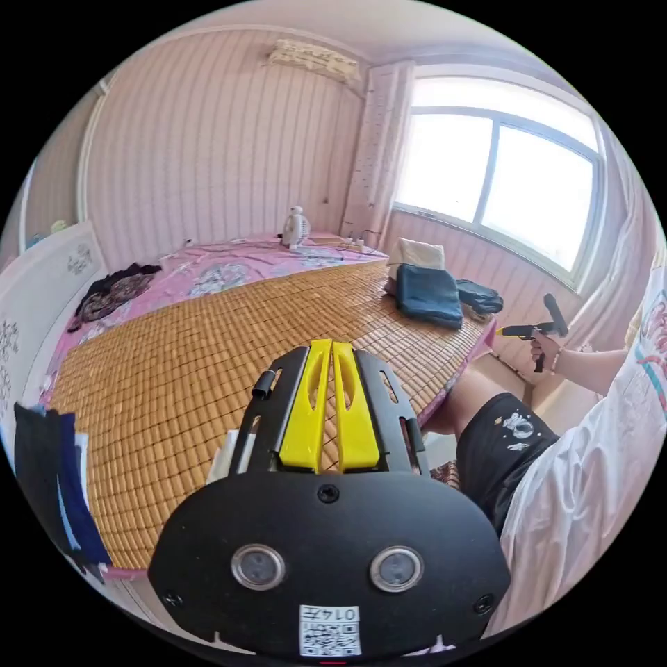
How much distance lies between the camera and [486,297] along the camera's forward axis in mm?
982

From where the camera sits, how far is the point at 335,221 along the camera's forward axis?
8.100 ft

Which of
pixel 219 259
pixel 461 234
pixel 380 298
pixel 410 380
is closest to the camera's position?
pixel 410 380

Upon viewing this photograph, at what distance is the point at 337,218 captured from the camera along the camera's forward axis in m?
2.450

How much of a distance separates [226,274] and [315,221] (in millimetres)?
1778

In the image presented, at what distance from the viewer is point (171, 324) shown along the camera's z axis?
62.9cm

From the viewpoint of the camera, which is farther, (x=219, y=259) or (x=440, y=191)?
(x=440, y=191)

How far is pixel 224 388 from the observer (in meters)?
0.466

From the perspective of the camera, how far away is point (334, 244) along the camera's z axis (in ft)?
5.767

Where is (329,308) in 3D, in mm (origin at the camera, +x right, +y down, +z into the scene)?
(-26, -142, 849)

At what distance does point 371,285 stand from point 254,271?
712 millimetres

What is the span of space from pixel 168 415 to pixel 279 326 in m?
0.472

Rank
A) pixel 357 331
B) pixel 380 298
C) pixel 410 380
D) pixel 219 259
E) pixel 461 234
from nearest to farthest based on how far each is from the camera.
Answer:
pixel 410 380
pixel 357 331
pixel 380 298
pixel 219 259
pixel 461 234

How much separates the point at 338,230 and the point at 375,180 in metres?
0.894

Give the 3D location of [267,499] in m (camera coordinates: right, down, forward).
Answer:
(-0.020, 0.046, 0.043)

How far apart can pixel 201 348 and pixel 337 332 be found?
483 millimetres

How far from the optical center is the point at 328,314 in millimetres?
808

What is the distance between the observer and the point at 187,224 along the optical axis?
142.9 cm

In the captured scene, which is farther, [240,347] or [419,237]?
[419,237]

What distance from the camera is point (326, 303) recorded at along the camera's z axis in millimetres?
873

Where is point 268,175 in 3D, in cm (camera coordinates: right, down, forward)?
(-73.3, -179.7, 160.0)

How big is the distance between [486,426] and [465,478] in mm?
130

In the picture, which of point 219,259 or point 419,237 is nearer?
point 219,259
